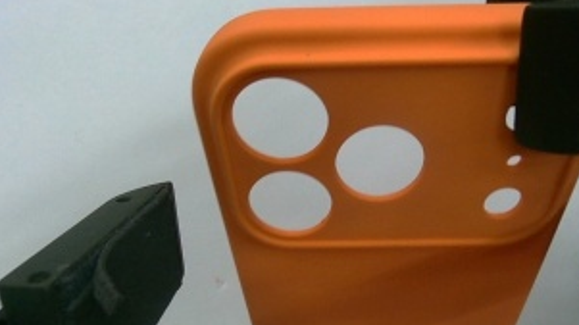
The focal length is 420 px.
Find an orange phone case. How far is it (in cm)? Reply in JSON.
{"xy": [387, 291], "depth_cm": 10.1}
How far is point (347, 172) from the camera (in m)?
0.256
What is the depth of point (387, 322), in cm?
10.9
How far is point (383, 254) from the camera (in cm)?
9.3
